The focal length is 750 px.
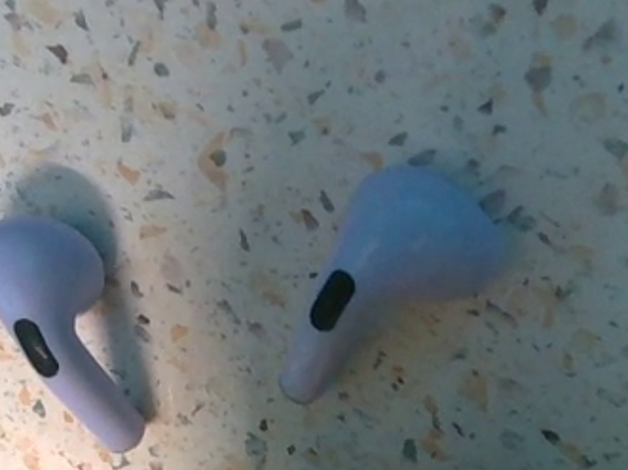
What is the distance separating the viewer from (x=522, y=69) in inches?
2.96

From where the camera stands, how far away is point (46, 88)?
9.4cm

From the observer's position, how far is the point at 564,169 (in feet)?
0.25

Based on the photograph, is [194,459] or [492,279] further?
[194,459]

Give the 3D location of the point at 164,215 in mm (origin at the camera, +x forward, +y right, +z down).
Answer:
(93, -18, -2)

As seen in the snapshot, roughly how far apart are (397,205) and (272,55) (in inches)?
0.94

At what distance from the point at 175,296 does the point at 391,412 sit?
0.03 m

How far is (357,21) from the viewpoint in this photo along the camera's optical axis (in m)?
0.08

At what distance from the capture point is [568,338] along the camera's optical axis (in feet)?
0.26

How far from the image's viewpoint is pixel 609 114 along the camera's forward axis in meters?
0.07

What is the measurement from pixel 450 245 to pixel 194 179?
0.110 ft

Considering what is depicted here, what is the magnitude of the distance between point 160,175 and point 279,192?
0.01 m

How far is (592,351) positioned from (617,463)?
0.01 m

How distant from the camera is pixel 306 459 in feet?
0.31

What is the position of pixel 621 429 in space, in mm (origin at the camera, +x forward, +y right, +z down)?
(81, 35, 22)

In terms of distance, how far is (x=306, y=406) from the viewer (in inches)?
3.69

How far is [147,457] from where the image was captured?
0.342 ft

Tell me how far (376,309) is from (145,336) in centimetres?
3.7

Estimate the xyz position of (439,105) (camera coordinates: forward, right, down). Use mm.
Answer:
(79, 13, -14)
